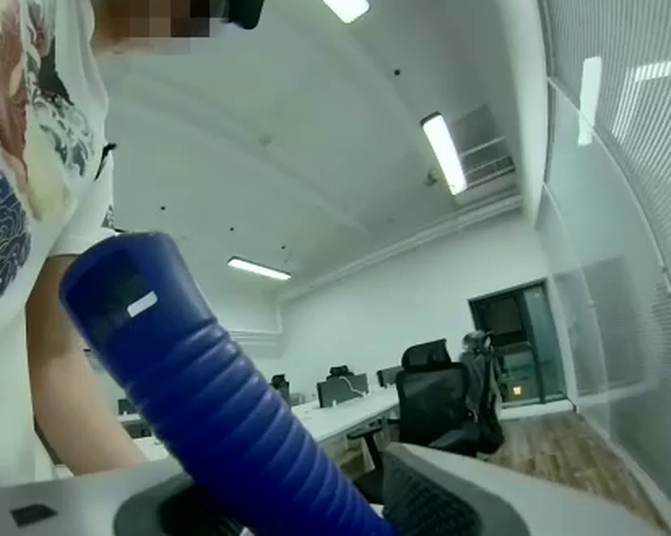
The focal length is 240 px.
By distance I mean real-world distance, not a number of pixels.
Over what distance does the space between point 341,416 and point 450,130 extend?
360.7cm

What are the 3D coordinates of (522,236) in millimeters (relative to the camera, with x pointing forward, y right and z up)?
(3331, 2841, 596)

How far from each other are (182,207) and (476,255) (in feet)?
14.730

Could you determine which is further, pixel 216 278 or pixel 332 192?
pixel 216 278

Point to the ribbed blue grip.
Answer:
(233, 398)

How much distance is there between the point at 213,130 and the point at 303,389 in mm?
4822

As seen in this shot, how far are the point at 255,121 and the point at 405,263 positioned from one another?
315.3cm

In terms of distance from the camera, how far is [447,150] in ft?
7.678

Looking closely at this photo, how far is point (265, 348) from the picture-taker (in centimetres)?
513.9

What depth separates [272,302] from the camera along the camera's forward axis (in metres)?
5.602

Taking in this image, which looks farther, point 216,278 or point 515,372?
point 216,278

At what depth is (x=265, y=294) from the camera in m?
5.516

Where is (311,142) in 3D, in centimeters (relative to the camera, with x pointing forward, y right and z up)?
(291.8, -27.7, 154.7)

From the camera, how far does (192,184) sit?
2.939 metres

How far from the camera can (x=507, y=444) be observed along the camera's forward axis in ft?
6.662

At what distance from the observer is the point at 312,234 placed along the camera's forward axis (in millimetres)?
4456

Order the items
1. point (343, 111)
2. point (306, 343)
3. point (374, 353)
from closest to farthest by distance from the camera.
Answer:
1. point (343, 111)
2. point (374, 353)
3. point (306, 343)

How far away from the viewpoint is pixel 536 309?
123.00 inches
